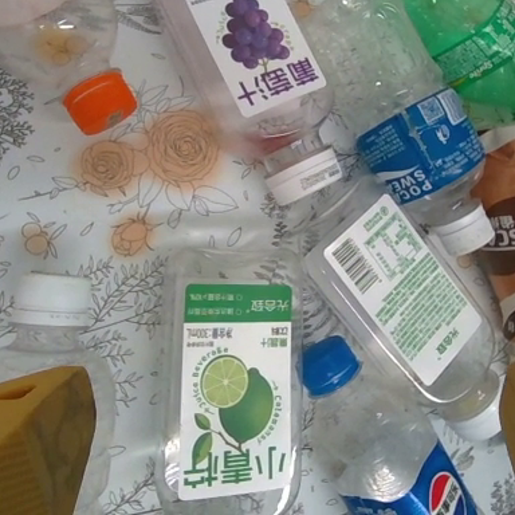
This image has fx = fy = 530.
Should the robot shift its gripper right or left to close the space between the gripper and the grape-label bottle located at [246, 55]?
left
To reach the light-blue label located at [424, 146], which vertical direction in the picture must the grape-label bottle located at [246, 55] travel?
down
Which sideways direction is away from the light-blue label located at [424, 146] for the gripper, left or right?
left
Horizontal direction for moving the grape-label bottle located at [246, 55] to the orange cap located at [99, 102]? (left/right)
left
